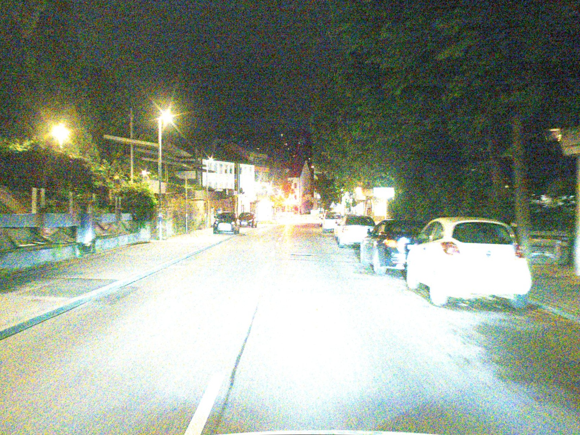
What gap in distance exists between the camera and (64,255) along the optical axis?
1749 centimetres

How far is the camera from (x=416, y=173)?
105 feet

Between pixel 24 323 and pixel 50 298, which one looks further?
pixel 50 298

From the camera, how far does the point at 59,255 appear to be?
674 inches

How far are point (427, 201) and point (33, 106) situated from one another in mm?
19399

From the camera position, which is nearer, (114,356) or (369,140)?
(114,356)

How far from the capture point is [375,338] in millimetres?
7379

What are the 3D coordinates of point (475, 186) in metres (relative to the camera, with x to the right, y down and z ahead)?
(6.56, -1.04, 20.52)

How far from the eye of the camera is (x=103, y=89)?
77.5 metres

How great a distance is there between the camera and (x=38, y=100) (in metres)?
27.2

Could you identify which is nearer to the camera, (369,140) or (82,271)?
(82,271)

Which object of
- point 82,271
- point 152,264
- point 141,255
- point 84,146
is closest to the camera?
point 82,271

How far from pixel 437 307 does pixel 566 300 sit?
2379 mm

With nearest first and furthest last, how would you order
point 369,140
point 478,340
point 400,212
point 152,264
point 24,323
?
1. point 478,340
2. point 24,323
3. point 152,264
4. point 369,140
5. point 400,212

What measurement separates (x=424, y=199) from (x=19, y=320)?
944 inches

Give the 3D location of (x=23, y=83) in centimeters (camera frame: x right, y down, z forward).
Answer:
(-1231, -590, 2732)

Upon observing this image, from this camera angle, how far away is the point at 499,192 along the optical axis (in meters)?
19.7

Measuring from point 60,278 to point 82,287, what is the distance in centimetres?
194

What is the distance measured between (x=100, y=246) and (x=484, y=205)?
13.6 meters

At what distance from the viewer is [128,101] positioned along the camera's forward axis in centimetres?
7822

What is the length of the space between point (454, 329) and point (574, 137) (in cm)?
739

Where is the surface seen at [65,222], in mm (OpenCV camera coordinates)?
(-6798, 144, 17957)

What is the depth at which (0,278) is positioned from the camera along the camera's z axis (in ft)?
42.8
